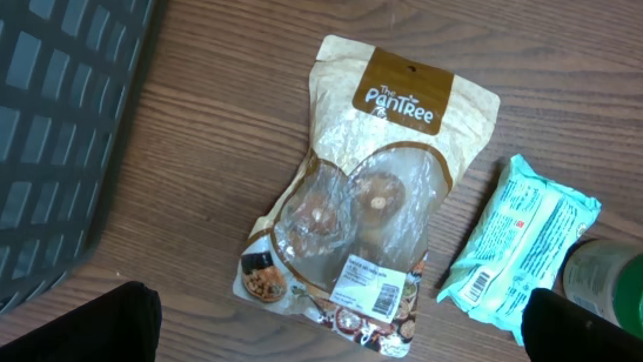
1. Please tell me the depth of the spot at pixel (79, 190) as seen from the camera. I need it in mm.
257
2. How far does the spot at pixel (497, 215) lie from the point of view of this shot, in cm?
28.4
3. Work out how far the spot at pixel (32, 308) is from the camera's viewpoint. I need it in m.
0.329
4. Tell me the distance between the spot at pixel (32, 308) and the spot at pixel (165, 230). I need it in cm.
12.9
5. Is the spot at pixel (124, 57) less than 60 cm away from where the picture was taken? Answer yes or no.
Yes.
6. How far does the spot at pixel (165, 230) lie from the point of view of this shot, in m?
0.324
